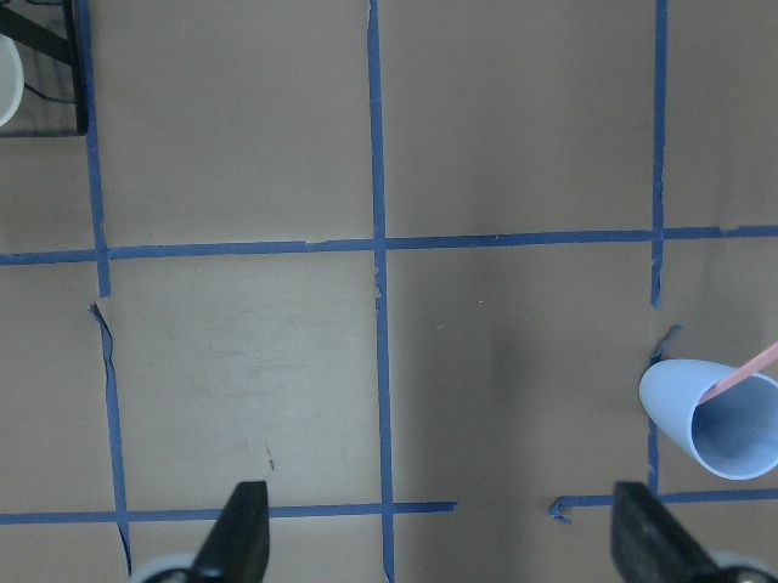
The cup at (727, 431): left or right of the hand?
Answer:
right
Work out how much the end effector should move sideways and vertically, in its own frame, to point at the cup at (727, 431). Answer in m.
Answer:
right 0.254 meters, down 0.086 meters
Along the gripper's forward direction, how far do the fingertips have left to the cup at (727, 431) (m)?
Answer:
0.285 meters
